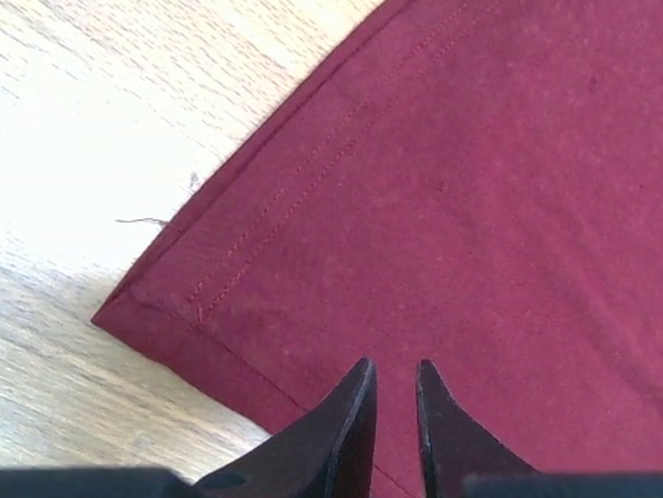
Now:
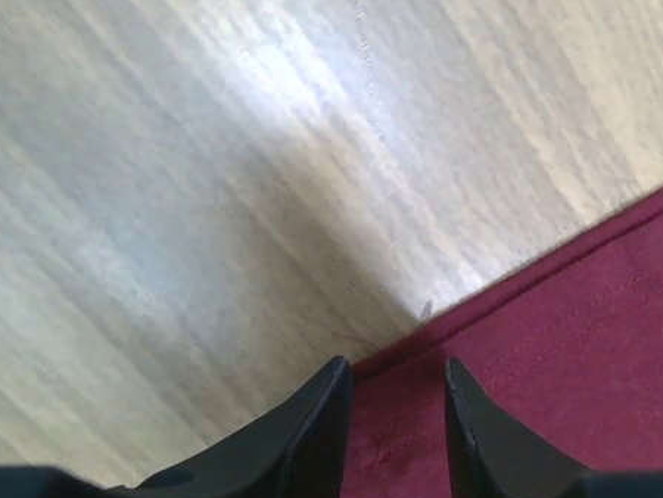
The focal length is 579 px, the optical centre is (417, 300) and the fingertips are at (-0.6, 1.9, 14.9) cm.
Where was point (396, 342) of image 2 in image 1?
[178, 212]
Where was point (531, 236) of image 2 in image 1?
[258, 96]
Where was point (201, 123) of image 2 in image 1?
out of view
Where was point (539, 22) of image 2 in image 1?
out of view
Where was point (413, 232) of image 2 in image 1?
[154, 114]
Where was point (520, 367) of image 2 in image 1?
[292, 204]
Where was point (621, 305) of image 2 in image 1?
[353, 133]
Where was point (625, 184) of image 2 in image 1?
[319, 39]
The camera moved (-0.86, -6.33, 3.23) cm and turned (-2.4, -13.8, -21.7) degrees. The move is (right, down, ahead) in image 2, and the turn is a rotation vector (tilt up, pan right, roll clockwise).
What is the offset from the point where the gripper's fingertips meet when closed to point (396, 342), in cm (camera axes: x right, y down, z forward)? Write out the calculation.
Same point in image 1: (178, 212)
Lens distortion: small
With the camera's turn undone = (178, 212) rotated by (2.4, 13.8, 21.7) degrees = (375, 140)
Parallax in y = 140 - 342 = -202 px
Pixels from centre = 140 - 300 = -160 px
Depth = (focal length * move down - pixels from centre * move ahead) / parallax = (579 * (-6.33) - (-160) * 3.23) / (-202) = (-3665.07 - (-516.8)) / (-202) = -3148.27 / (-202) = 15.6 cm
Right of the camera = (x - centre x) * depth / focal length = (396 - 417) * 15.6 / 579 = -0.6 cm
Down from the camera = (y - centre y) * depth / focal length = (342 - 300) * 15.6 / 579 = 1.1 cm
From the fingertips = (right, down, depth) - fingertips = (-0.6, 1.1, 15.6) - (-0.6, 1.9, 14.9) = (0.0, -0.8, 0.7) cm
Would closing now pinch that exact spot? maybe
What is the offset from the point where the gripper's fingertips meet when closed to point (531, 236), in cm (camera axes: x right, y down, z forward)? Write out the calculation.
Same point in image 1: (258, 96)
Lens distortion: small
With the camera's turn undone = (258, 96) rotated by (2.4, 13.8, 21.7) degrees = (487, 55)
Parallax in y = 55 - 236 = -181 px
Pixels from centre = 55 - 300 = -245 px
Depth = (focal length * move down - pixels from centre * move ahead) / parallax = (579 * (-6.33) - (-245) * 3.23) / (-181) = (-3665.07 - (-791.35)) / (-181) = -2873.72 / (-181) = 15.9 cm
Right of the camera = (x - centre x) * depth / focal length = (531 - 417) * 15.9 / 579 = 3.1 cm
Down from the camera = (y - centre y) * depth / focal length = (236 - 300) * 15.9 / 579 = -1.8 cm
From the fingertips = (right, down, depth) - fingertips = (3.1, -1.8, 15.9) - (-0.6, 1.9, 14.9) = (3.7, -3.7, 1.0) cm
Would closing now pinch that exact spot? no
